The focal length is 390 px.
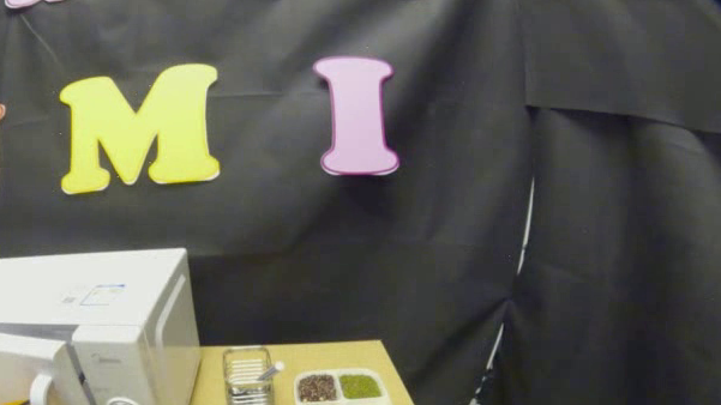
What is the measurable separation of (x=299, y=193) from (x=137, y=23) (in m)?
0.603

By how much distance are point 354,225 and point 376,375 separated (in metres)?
0.368

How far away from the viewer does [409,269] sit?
34.69 inches

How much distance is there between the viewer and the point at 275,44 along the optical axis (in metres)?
0.787

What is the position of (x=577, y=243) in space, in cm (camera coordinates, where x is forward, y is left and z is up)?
(75.7, -48.7, -6.3)

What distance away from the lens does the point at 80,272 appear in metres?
0.465

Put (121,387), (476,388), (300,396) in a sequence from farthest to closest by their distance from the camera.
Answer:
(476,388) > (300,396) > (121,387)

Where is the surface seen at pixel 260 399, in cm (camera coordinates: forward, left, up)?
(49.5, 14.3, -33.5)

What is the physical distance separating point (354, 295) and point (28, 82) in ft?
3.213

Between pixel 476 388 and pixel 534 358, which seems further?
pixel 476 388

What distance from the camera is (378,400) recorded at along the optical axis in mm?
535

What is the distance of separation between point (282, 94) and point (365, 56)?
0.212 meters

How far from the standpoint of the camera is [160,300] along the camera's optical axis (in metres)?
0.414

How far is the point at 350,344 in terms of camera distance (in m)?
0.740

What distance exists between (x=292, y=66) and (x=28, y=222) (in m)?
0.711

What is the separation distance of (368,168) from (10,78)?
88.5 cm

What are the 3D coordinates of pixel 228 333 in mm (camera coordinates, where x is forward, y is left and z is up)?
(784, 295, -333)

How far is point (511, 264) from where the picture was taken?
0.946 m

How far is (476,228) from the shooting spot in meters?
0.906

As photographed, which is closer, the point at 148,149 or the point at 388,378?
the point at 388,378

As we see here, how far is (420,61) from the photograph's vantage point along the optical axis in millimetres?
842

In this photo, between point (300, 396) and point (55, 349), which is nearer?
point (55, 349)

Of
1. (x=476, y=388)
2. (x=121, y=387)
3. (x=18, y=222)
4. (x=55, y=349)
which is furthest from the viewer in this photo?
(x=476, y=388)
